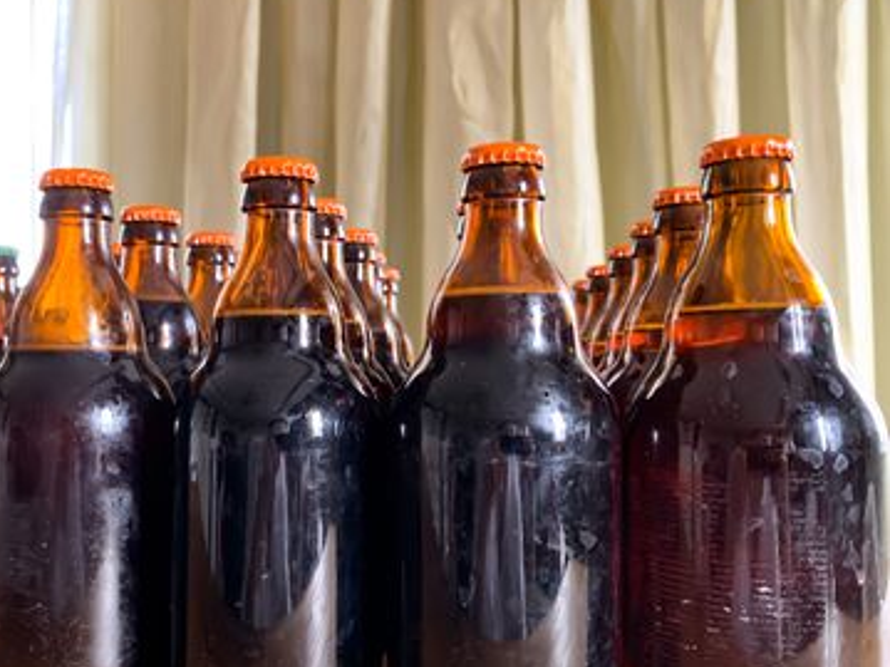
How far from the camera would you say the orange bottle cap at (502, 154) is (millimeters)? The depth is 422 millimeters.
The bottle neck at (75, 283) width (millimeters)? Roughly 35 millimeters.
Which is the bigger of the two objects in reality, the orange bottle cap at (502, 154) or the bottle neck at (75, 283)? That's the bottle neck.
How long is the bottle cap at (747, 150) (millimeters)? Approximately 29 millimeters.
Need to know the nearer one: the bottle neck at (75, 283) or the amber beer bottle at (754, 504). Looks like the amber beer bottle.
